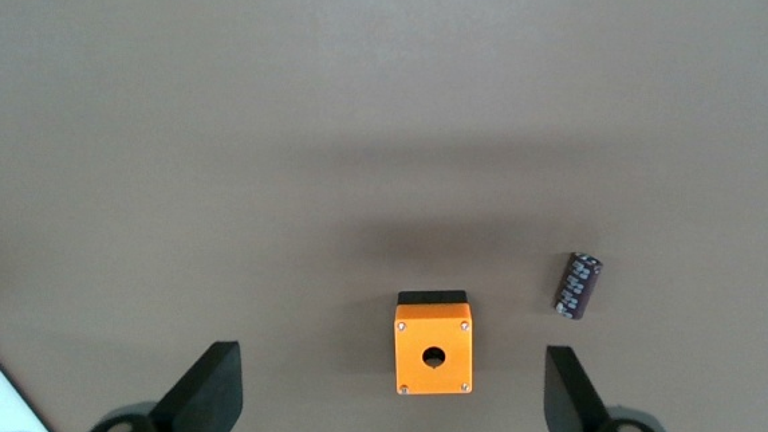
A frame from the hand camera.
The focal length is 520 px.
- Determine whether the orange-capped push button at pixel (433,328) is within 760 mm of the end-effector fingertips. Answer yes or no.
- yes
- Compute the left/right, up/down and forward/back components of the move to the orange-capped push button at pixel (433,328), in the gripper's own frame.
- right 15 mm, down 124 mm, forward 307 mm
